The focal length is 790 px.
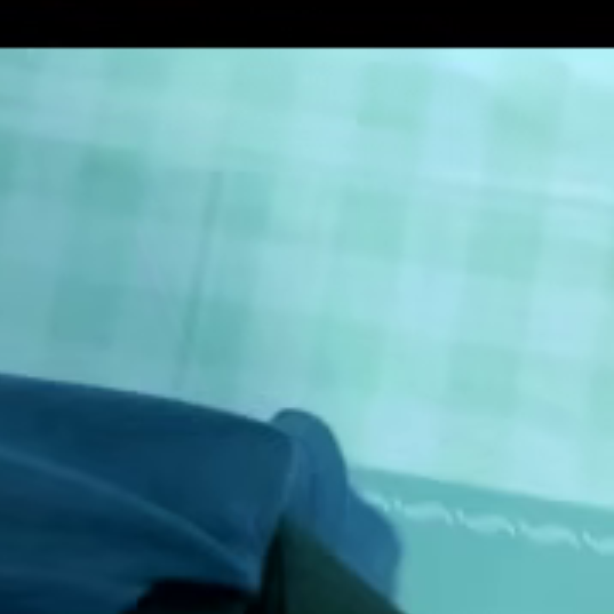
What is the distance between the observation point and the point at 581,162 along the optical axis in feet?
1.594

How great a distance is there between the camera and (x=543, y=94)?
0.492 metres

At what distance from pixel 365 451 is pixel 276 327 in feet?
0.293

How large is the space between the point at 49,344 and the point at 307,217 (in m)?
0.172

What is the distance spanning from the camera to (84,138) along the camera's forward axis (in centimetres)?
48.5

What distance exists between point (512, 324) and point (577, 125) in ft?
0.410

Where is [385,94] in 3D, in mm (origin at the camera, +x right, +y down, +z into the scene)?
(47, -127, 492)

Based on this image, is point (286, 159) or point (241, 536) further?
point (286, 159)

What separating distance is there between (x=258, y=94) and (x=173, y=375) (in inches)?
7.06

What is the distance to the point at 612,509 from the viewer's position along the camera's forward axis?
450 millimetres

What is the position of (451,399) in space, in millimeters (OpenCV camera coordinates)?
(83, 54, 460)

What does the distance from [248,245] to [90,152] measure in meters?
0.113

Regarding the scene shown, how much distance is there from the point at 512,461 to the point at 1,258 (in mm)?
326

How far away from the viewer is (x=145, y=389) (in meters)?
0.458

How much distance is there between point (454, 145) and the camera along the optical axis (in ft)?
1.598

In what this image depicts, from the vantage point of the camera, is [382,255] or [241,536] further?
[382,255]

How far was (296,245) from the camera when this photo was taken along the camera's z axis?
0.475 m

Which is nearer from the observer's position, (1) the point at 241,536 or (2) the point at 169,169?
(1) the point at 241,536

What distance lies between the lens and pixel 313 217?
1.568 feet

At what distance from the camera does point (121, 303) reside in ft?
1.534

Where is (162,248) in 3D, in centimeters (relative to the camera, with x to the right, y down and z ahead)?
(-8.7, -3.5, 47.4)
